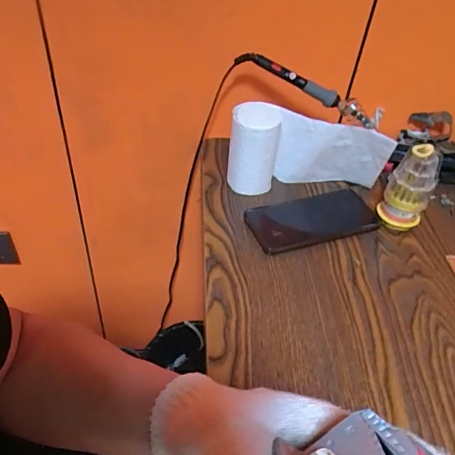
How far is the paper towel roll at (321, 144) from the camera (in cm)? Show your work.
Edges: (229, 136), (392, 152)
Physical size ≈ 22.1 cm
Size in pixels = √((392 − 229)² + (152 − 136)²) = 164 px
Focal length ≈ 430 px
Distance from the camera = focal length × physical size / size in pixels = 430 × 22.1 / 164 = 57.9 cm
